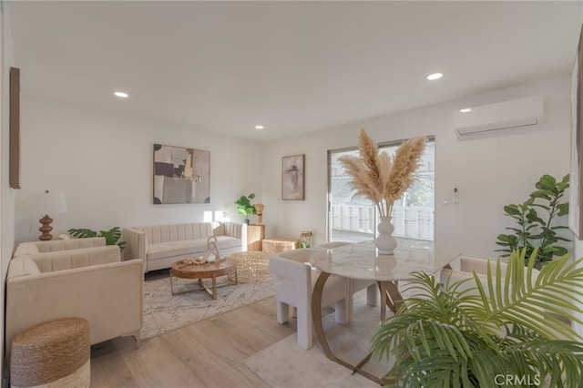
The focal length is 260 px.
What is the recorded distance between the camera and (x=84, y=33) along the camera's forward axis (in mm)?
2084

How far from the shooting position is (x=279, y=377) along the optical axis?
1.83 m

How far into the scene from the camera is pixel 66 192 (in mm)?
3791

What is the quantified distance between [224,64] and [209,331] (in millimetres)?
2609

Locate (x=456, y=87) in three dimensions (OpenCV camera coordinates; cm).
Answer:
(201, -129, 316)

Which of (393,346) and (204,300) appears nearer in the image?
(393,346)

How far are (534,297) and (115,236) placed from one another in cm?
459

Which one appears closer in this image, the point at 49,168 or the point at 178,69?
the point at 178,69

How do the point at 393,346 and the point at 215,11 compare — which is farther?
the point at 215,11

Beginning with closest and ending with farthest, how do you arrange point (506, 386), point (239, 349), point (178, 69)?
point (506, 386), point (239, 349), point (178, 69)

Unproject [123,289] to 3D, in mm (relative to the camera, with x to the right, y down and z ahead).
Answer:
(-1355, 767, 2092)

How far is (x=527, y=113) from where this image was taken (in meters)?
2.88

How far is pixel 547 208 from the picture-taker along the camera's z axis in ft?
8.88

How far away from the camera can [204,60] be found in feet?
8.27

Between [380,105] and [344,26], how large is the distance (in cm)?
197

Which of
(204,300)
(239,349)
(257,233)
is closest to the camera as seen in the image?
(239,349)

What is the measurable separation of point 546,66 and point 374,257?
2696mm

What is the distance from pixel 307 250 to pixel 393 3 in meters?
2.14

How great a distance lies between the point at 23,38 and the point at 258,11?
2.00 meters

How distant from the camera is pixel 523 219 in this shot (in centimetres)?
292

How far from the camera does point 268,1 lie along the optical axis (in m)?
1.74

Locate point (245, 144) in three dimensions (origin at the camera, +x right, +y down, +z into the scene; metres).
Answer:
(-1.08, -1.17, 6.11)

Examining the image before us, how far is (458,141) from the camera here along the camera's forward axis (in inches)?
140
